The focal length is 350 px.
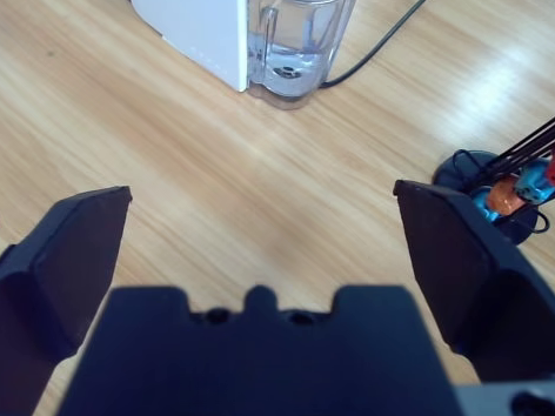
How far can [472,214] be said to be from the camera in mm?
86

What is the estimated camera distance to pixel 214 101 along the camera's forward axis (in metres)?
0.396

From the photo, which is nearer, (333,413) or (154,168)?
(333,413)

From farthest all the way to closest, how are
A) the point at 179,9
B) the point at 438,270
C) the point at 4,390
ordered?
the point at 179,9 → the point at 438,270 → the point at 4,390

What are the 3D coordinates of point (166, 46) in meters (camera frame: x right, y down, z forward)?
(-0.134, -0.195, 0.415)

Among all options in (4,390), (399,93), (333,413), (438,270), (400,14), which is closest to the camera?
(333,413)

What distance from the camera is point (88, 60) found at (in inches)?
15.71

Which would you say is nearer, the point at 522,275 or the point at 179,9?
the point at 522,275

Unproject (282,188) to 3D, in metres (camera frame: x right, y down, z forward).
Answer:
(0.005, -0.020, 0.368)

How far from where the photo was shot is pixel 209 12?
0.321m

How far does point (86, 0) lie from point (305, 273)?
430 mm

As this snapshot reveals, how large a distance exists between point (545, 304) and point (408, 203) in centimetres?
5.3

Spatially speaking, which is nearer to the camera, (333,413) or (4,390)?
(333,413)

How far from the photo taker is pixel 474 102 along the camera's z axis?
1.395 feet

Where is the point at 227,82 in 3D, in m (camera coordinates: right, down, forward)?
(-0.058, -0.144, 0.399)

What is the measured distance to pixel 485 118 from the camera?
1.375 feet

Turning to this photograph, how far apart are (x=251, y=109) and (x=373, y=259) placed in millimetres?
210

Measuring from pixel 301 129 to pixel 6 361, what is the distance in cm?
35.7

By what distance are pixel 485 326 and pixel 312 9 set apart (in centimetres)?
26.4

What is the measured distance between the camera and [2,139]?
358 mm

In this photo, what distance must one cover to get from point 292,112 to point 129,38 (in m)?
0.218

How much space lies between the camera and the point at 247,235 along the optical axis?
348 mm

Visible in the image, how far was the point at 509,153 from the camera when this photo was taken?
34.2cm
